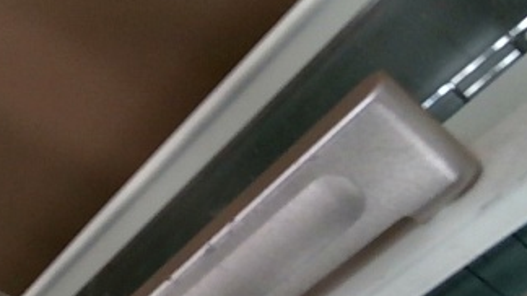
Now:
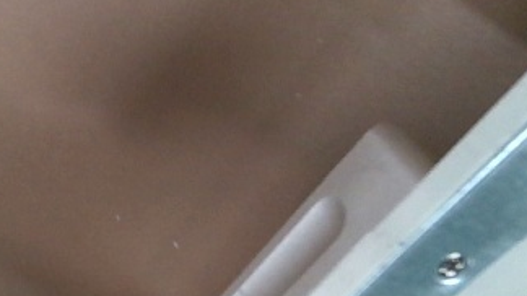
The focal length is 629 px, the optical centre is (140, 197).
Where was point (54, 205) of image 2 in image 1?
out of view
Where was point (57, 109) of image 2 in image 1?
out of view
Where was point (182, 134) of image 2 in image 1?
out of view
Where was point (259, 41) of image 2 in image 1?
out of view
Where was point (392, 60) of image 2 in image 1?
out of view
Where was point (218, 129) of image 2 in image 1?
out of view
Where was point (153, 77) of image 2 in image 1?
out of view
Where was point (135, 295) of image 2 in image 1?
out of view
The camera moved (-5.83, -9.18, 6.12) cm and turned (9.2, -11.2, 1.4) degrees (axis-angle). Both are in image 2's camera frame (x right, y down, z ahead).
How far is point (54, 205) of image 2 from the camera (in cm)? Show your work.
Match in image 1: out of view, so can't triangulate
Depth by eye ≈ 20.6 cm
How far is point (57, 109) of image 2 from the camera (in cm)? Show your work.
Match in image 1: out of view, so can't triangulate
Depth by eye ≈ 19.0 cm
